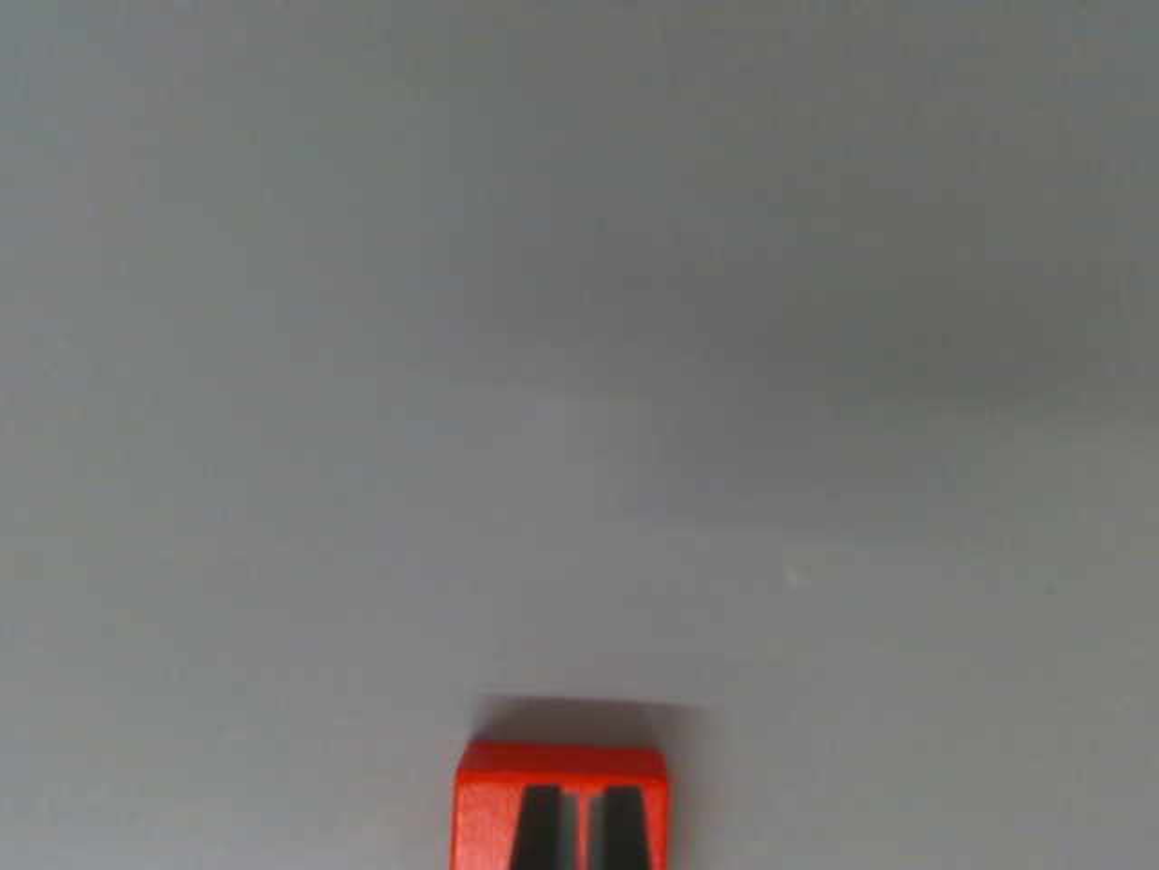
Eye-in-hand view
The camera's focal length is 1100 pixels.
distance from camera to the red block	22.6 cm
